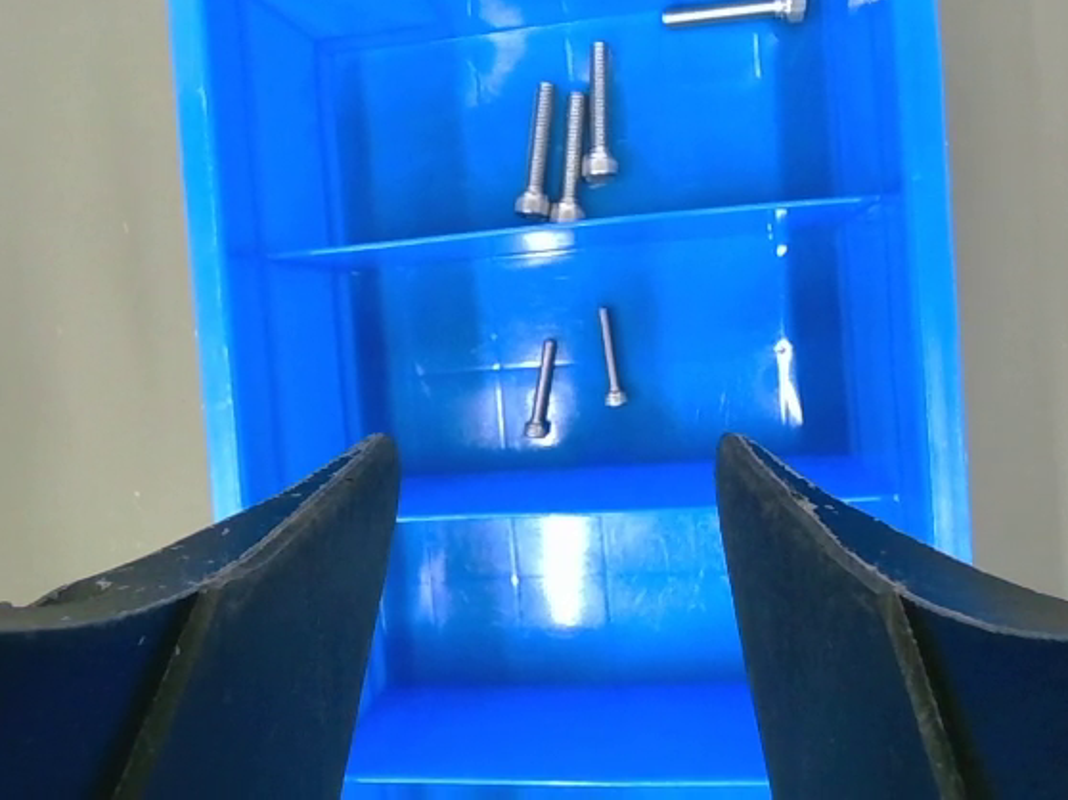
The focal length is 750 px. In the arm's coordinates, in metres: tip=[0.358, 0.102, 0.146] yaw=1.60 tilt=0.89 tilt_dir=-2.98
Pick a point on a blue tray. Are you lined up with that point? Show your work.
Blue tray: pixel (372, 29)
Spot straight below the gripper: (611, 407)
Offset right in the image ≈ -0.083 m
Offset up in the image ≈ 0.131 m
Image right, in the arm's axes = (cos(yaw), sin(yaw)) = (cos(1.60), sin(1.60)) = (-0.029, 1.000)
Image up, in the arm's axes = (-sin(yaw), cos(yaw)) = (-1.000, -0.029)
Move = offset right * image right + offset up * image up = -0.083 * (-0.029, 1.000) + 0.131 * (-1.000, -0.029) = (-0.129, -0.087) m
Target = tip + move = (0.358, 0.102) + (-0.129, -0.087) = (0.229, 0.015) m
Distance to move = sqrt((-0.129)^2 + (-0.087)^2) = 0.156 m
Lined up (within 0.02 m)? 0.156 >= 0.02, so no
